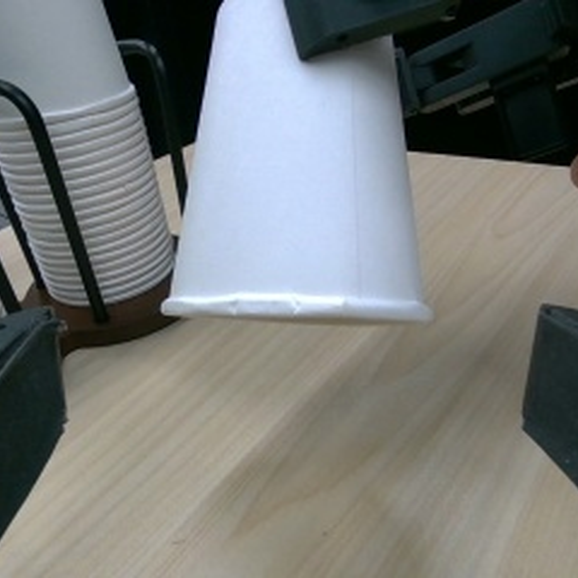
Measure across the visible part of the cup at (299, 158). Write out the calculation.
Real size ≈ 6.5 cm
Edges: (296, 316), (301, 61)
Size in the image = √((301 − 296)² + (316 − 61)²) = 255 px
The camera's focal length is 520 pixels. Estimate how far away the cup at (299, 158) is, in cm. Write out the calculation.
Distance from the camera = focal length × real size / size in the image = 520 × 6.5 / 255 = 13.3 cm
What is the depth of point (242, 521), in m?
0.170
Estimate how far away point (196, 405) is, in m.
0.219
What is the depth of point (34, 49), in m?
0.216
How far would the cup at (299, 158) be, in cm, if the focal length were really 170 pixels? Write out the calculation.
Distance from the camera = focal length × real size / size in the image = 170 × 6.5 / 255 = 4.3 cm
